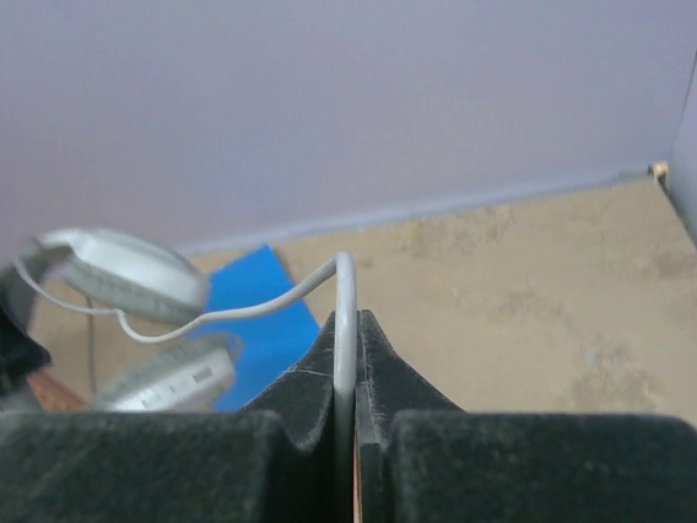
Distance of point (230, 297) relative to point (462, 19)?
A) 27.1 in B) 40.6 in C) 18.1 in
C) 18.1 in

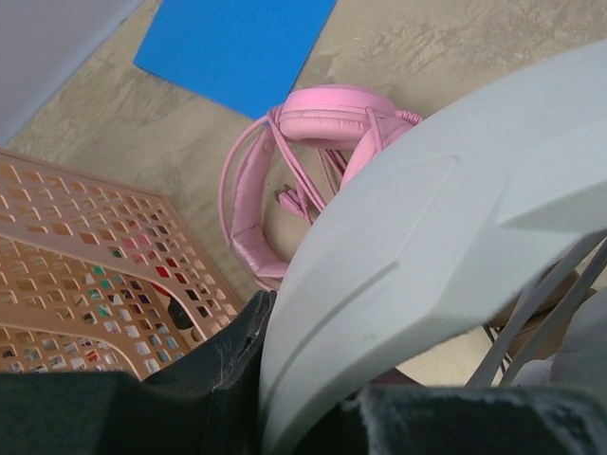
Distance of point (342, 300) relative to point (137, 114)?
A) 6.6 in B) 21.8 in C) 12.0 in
B) 21.8 in

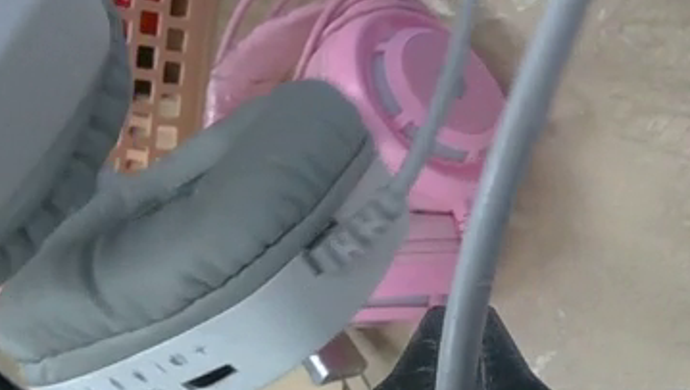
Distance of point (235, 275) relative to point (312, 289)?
0.6 in

